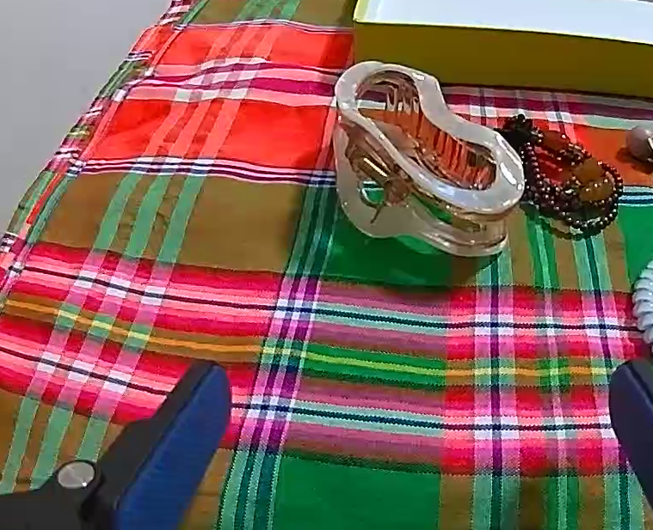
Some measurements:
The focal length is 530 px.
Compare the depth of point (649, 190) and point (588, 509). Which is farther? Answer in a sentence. Measured from the camera, the farther of point (649, 190) and point (588, 509) is point (649, 190).
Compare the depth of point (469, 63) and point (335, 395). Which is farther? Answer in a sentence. Measured from the camera, the farther of point (469, 63) and point (335, 395) is point (469, 63).
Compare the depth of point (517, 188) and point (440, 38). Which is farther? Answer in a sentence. Measured from the camera, the farther of point (517, 188) and point (440, 38) is point (440, 38).
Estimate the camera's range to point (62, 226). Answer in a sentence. From the lens, point (62, 226) is about 21.0 centimetres away.
